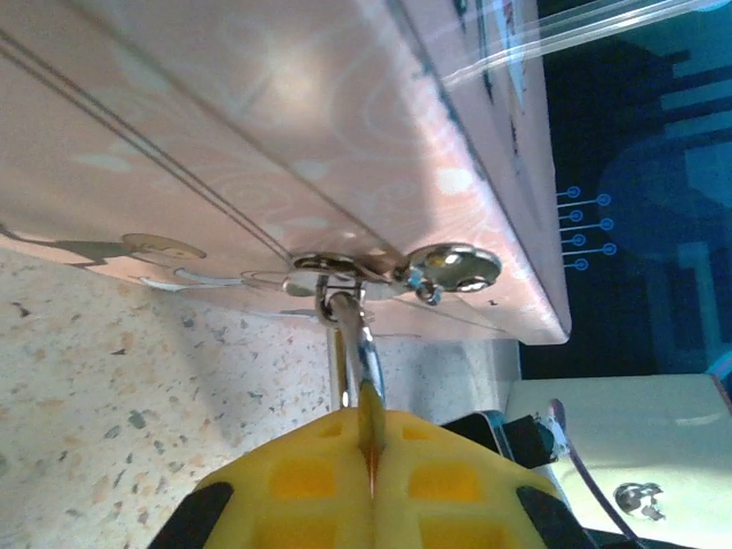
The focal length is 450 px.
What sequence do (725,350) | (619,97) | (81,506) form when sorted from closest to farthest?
(81,506) → (725,350) → (619,97)

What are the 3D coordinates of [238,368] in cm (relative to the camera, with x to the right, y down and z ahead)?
(-3.7, 2.8, 13.1)

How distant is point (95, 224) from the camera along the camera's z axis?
0.065m

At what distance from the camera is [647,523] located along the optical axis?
406mm

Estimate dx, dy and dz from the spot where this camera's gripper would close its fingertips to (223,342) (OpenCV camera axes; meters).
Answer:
(-0.042, -0.015, 0.034)

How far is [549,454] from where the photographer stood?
209mm

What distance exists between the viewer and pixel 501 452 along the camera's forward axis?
0.211 m

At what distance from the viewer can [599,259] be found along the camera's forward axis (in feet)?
2.099

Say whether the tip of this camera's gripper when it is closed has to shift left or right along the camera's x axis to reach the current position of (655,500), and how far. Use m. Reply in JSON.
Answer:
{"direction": "right", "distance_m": 0.260}

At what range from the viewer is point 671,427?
0.409 metres

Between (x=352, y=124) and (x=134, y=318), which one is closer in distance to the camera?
(x=352, y=124)

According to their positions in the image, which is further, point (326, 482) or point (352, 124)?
point (326, 482)

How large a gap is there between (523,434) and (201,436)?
16.2 cm

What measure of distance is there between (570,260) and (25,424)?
0.684 m

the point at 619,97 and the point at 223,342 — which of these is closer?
the point at 223,342

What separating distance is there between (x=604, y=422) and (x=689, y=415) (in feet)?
0.237

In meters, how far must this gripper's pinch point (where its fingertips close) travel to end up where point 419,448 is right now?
0.022

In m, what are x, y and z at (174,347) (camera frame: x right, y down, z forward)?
(-0.048, 0.018, 0.111)

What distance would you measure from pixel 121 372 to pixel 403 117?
9.0cm

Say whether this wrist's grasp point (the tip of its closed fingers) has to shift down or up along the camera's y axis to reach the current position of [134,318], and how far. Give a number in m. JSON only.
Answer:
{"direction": "up", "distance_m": 0.024}

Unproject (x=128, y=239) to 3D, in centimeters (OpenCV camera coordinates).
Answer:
(-3.8, -0.6, 7.1)

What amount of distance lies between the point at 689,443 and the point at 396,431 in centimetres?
44.3

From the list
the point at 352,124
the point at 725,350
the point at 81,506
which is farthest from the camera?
the point at 725,350

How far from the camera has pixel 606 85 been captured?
0.660 meters

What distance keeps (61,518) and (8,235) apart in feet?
0.180

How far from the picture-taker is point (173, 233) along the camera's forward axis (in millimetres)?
68

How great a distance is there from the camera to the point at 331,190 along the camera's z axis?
2.02 inches
